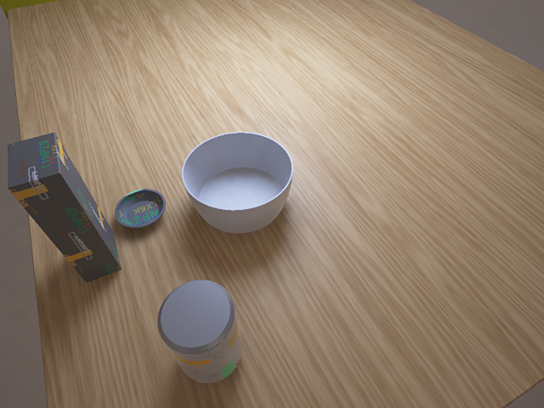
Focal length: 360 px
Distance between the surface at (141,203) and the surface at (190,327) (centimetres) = 30
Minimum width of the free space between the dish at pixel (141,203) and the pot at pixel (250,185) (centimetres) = 4
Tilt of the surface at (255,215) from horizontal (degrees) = 85
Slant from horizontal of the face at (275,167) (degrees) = 76
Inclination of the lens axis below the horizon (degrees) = 50
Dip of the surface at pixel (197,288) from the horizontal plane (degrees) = 0
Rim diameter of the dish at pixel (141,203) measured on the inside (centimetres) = 7
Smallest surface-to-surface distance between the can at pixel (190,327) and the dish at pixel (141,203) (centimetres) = 17
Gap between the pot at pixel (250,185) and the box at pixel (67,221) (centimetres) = 12
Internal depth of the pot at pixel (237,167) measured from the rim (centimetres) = 7
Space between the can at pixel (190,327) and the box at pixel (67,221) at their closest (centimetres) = 14
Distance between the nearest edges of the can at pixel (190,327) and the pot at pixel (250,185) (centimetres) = 12
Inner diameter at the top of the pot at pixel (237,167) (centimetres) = 16
